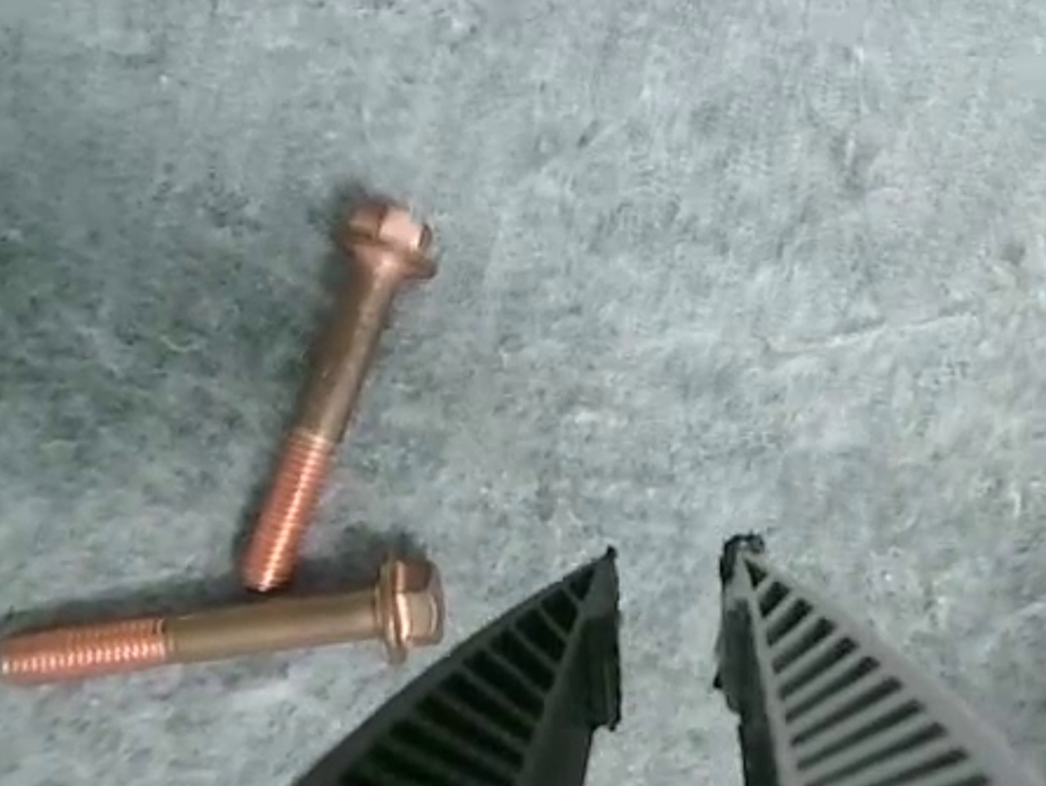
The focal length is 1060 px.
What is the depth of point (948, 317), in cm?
23.6
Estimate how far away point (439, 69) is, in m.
0.223
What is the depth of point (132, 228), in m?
0.204
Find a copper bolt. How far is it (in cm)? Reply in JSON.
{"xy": [402, 613], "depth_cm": 18.7}
